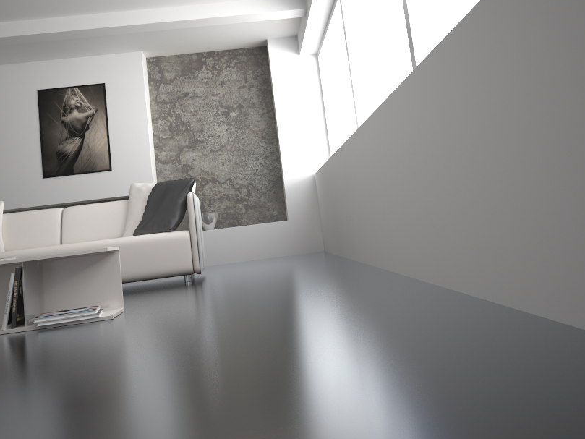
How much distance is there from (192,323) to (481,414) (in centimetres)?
159

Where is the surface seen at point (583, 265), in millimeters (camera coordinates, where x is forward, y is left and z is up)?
(1402, -634, -98)

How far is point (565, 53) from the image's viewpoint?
4.31ft

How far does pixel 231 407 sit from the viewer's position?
1.19 meters

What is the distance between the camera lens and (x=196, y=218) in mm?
4822

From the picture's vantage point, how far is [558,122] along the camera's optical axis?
1.40 metres

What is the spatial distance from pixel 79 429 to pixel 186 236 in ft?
11.9

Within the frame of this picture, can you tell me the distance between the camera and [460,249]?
2.26 m

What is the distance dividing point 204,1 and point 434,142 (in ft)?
13.4

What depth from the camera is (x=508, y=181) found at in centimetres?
173

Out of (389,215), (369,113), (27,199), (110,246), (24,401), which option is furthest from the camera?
(27,199)

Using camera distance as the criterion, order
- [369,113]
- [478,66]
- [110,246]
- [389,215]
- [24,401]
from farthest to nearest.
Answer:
[369,113], [110,246], [389,215], [478,66], [24,401]

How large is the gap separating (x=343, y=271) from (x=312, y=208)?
3.28m

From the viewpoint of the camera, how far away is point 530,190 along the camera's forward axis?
5.27 ft

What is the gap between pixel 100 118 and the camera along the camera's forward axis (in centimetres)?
711

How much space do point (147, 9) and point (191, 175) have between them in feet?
7.12

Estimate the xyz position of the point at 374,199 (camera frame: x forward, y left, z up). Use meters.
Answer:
(3.74, -0.48, 0.12)

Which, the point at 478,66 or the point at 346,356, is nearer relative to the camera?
the point at 346,356

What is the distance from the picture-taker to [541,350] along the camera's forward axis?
4.30 ft

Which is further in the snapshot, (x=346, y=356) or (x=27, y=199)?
(x=27, y=199)

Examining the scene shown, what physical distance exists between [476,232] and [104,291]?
75.4 inches

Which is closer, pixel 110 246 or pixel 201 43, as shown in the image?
pixel 110 246

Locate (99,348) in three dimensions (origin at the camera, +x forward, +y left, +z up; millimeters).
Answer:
(2098, 609, -402)
